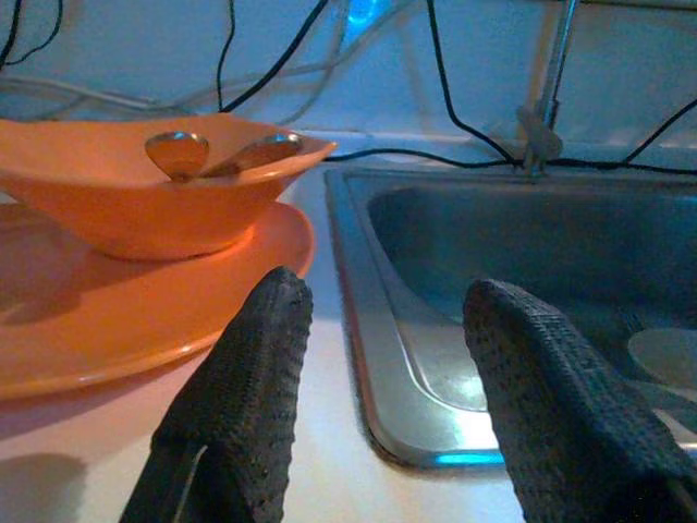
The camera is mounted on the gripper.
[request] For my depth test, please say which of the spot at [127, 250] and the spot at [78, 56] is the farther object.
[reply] The spot at [78, 56].
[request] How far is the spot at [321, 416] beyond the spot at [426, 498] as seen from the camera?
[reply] 1.0 inches.
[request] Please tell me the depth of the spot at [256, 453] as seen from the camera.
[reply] 2.4 inches.
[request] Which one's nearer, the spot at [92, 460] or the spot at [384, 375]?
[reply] The spot at [92, 460].
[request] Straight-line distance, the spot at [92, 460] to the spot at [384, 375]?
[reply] 3.9 inches.
